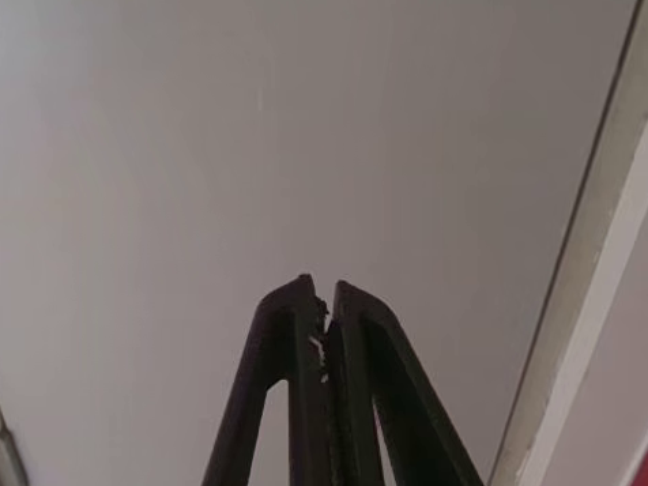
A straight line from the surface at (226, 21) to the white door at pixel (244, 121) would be 6.8 centimetres long.
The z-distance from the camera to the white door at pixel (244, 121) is 58.1 centimetres.
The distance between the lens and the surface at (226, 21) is 53.8 centimetres.
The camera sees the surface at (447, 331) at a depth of 72.0 centimetres.
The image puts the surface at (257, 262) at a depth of 65.7 centimetres.
